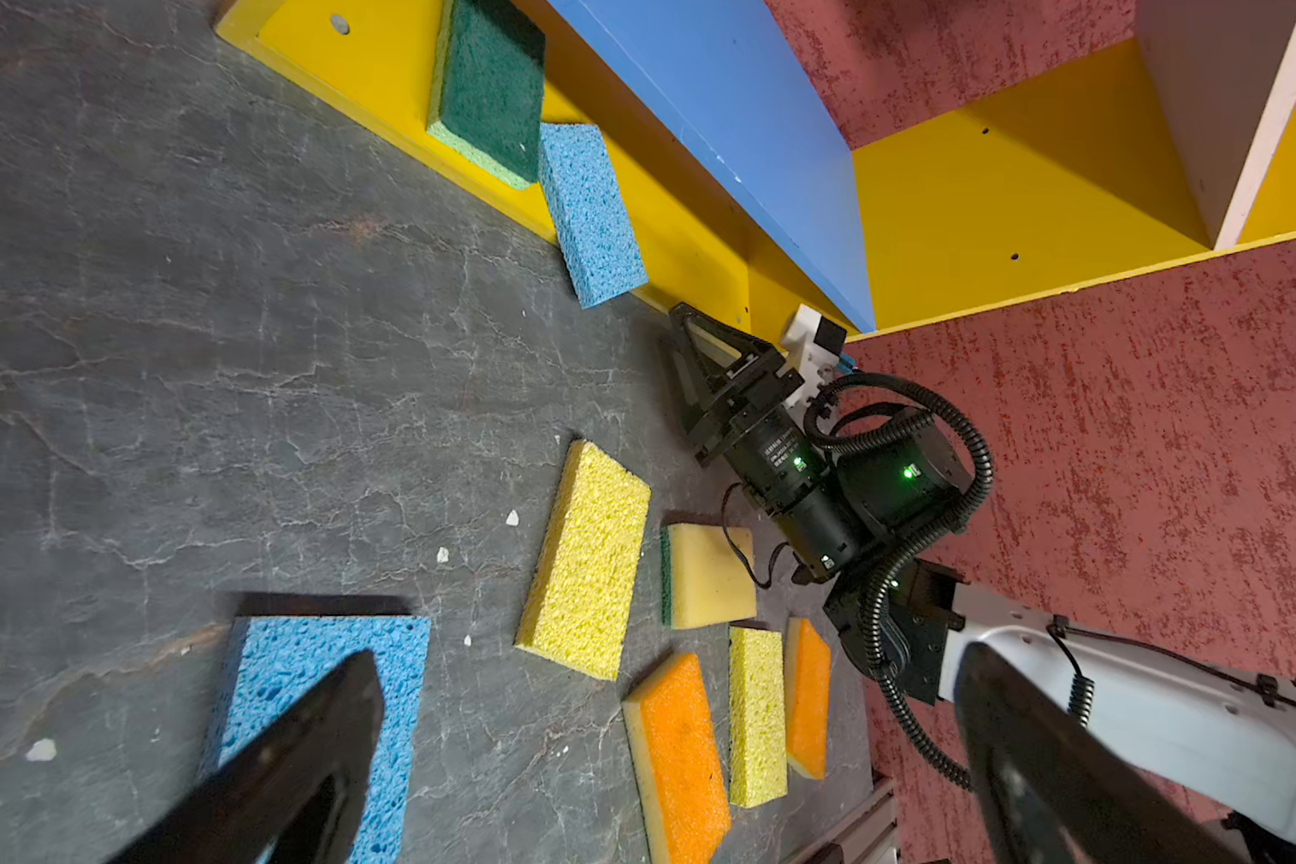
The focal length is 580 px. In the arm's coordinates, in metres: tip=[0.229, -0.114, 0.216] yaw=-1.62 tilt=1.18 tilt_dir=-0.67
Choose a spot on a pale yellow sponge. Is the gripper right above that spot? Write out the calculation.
Pale yellow sponge: pixel (575, 618)
Where the gripper would land: (172, 643)
Gap right in the picture ≈ 0.190 m
Gap up in the picture ≈ 0.003 m
Picture right, in the arm's axes = (cos(yaw), sin(yaw)) = (cos(-1.62), sin(-1.62)) = (-0.049, -0.999)
Picture up, in the arm's axes = (-sin(yaw), cos(yaw)) = (0.999, -0.049)
Move = gap right * picture right + gap up * picture up = 0.190 * (-0.049, -0.999) + 0.003 * (0.999, -0.049) = (-0.006, -0.190) m
New position = tip + move = (0.229, -0.114) + (-0.006, -0.190) = (0.223, -0.304) m
Length of the move = sqrt((-0.006)^2 + (-0.190)^2) = 0.190 m
Lined up (within 0.02 m)? 0.190 >= 0.02, so no
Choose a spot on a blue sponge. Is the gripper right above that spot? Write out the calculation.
Blue sponge: pixel (575, 166)
Where the gripper would land: (172, 643)
Gap right in the picture ≈ 0.153 m
Gap up in the picture ≈ 0.281 m
Picture right, in the arm's axes = (cos(yaw), sin(yaw)) = (cos(-1.62), sin(-1.62)) = (-0.049, -0.999)
Picture up, in the arm's axes = (-sin(yaw), cos(yaw)) = (0.999, -0.049)
Move = gap right * picture right + gap up * picture up = 0.153 * (-0.049, -0.999) + 0.281 * (0.999, -0.049) = (0.273, -0.167) m
New position = tip + move = (0.229, -0.114) + (0.273, -0.167) = (0.502, -0.281) m
Length of the move = sqrt(0.273^2 + (-0.167)^2) = 0.320 m
Lined up (within 0.02 m)? 0.320 >= 0.02, so no
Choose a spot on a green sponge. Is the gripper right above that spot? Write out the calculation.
Green sponge: pixel (489, 44)
Where the gripper would land: (172, 643)
Gap right in the picture ≈ 0.070 m
Gap up in the picture ≈ 0.310 m
Picture right, in the arm's axes = (cos(yaw), sin(yaw)) = (cos(-1.62), sin(-1.62)) = (-0.049, -0.999)
Picture up, in the arm's axes = (-sin(yaw), cos(yaw)) = (0.999, -0.049)
Move = gap right * picture right + gap up * picture up = 0.070 * (-0.049, -0.999) + 0.310 * (0.999, -0.049) = (0.306, -0.085) m
New position = tip + move = (0.229, -0.114) + (0.306, -0.085) = (0.535, -0.199) m
Length of the move = sqrt(0.306^2 + (-0.085)^2) = 0.318 m
Lined up (within 0.02 m)? 0.318 >= 0.02, so no
